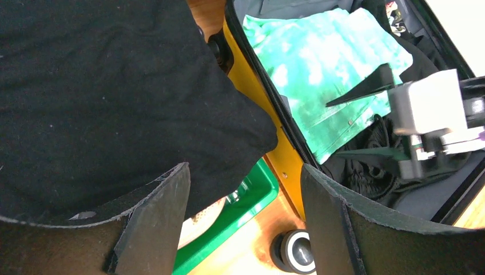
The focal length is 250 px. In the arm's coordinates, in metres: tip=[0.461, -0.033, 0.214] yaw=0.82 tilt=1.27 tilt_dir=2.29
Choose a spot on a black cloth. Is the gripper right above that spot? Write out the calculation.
Black cloth: pixel (103, 103)
Spot straight below the gripper: (213, 191)
Offset right in the picture ≈ -0.100 m
Offset up in the picture ≈ 0.062 m
Picture right, in the arm's axes = (cos(yaw), sin(yaw)) = (cos(0.82), sin(0.82)) = (0.682, 0.731)
Picture up, in the arm's axes = (-sin(yaw), cos(yaw)) = (-0.731, 0.682)
Move = offset right * picture right + offset up * picture up = -0.100 * (0.682, 0.731) + 0.062 * (-0.731, 0.682) = (-0.114, -0.031) m
New position = tip + move = (0.461, -0.033) + (-0.114, -0.031) = (0.347, -0.064) m
Distance to move = sqrt((-0.114)^2 + (-0.031)^2) = 0.118 m
Lined up (within 0.02 m)? 0.118 >= 0.02, so no
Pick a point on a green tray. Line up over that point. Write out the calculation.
Green tray: pixel (243, 200)
Spot straight below the gripper: (213, 191)
Offset right in the picture ≈ 0.051 m
Offset up in the picture ≈ 0.001 m
Picture right, in the arm's axes = (cos(yaw), sin(yaw)) = (cos(0.82), sin(0.82)) = (0.682, 0.731)
Picture up, in the arm's axes = (-sin(yaw), cos(yaw)) = (-0.731, 0.682)
Move = offset right * picture right + offset up * picture up = 0.051 * (0.682, 0.731) + 0.001 * (-0.731, 0.682) = (0.034, 0.038) m
New position = tip + move = (0.461, -0.033) + (0.034, 0.038) = (0.495, 0.005) m
Distance to move = sqrt(0.034^2 + 0.038^2) = 0.051 m
Lined up already (within 0.02 m)? 0.051 >= 0.02, so no
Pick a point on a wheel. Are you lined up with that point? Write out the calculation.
Wheel: pixel (297, 252)
Spot straight below the gripper: (213, 191)
Offset right in the picture ≈ 0.125 m
Offset up in the picture ≈ -0.059 m
Picture right, in the arm's axes = (cos(yaw), sin(yaw)) = (cos(0.82), sin(0.82)) = (0.682, 0.731)
Picture up, in the arm's axes = (-sin(yaw), cos(yaw)) = (-0.731, 0.682)
Move = offset right * picture right + offset up * picture up = 0.125 * (0.682, 0.731) + (-0.059) * (-0.731, 0.682) = (0.128, 0.051) m
New position = tip + move = (0.461, -0.033) + (0.128, 0.051) = (0.589, 0.018) m
Distance to move = sqrt(0.128^2 + 0.051^2) = 0.138 m
Lined up (within 0.02 m)? 0.138 >= 0.02, so no
